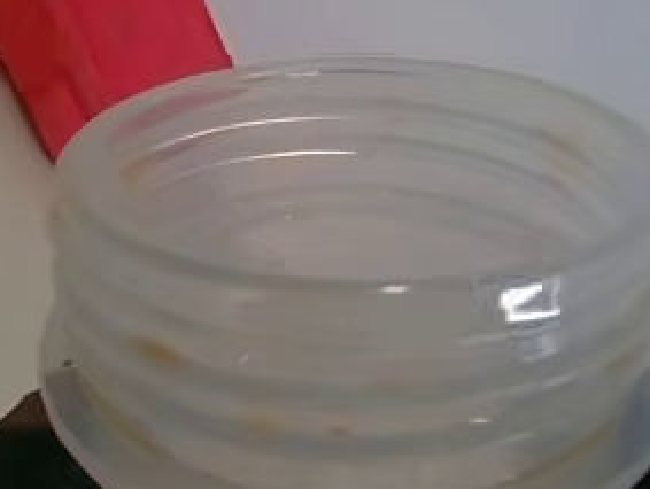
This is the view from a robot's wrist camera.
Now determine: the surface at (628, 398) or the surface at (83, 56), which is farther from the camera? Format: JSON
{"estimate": "surface at (83, 56)"}
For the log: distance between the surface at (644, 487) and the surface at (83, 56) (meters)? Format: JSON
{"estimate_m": 0.367}
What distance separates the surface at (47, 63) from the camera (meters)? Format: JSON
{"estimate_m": 0.400}
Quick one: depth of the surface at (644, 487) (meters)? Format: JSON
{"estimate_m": 0.074}
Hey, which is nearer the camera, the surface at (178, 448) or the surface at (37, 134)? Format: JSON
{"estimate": "surface at (178, 448)"}
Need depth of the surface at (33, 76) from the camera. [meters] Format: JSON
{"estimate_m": 0.400}
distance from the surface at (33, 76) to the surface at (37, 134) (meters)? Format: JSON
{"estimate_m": 0.027}
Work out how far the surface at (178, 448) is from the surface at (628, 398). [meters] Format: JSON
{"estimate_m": 0.037}
